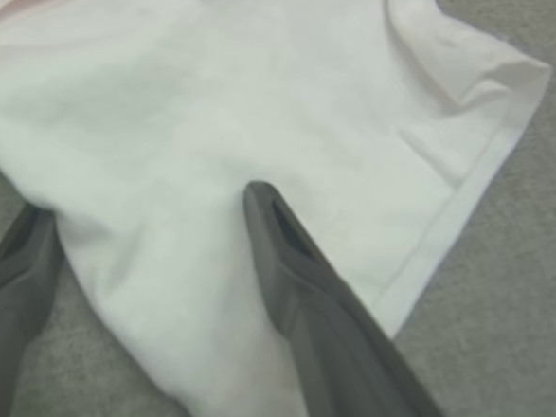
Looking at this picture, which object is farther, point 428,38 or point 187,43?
point 428,38

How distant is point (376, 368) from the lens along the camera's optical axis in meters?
0.069

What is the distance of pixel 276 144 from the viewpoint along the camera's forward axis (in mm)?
120

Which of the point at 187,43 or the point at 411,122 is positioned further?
the point at 411,122

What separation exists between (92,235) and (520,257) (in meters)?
0.107

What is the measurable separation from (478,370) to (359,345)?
6.0 cm

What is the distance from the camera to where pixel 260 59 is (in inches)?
4.99

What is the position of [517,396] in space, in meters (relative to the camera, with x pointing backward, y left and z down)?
(-0.120, -0.052, 0.042)

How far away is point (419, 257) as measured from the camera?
0.124m

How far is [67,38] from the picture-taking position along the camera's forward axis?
0.346 ft

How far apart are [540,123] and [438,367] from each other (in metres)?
0.080

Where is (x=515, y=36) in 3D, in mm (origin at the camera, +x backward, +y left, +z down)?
(-158, -73, -54)

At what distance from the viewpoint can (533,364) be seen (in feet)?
0.407

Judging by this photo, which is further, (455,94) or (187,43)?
(455,94)

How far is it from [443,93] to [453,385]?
0.077 meters

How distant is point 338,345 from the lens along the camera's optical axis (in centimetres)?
7.2

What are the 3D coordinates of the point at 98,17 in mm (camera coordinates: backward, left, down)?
(-111, 46, -50)

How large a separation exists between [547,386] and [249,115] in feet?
0.305

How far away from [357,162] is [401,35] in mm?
44

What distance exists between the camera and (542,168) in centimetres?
14.6

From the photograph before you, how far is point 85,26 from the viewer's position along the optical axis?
0.357 ft
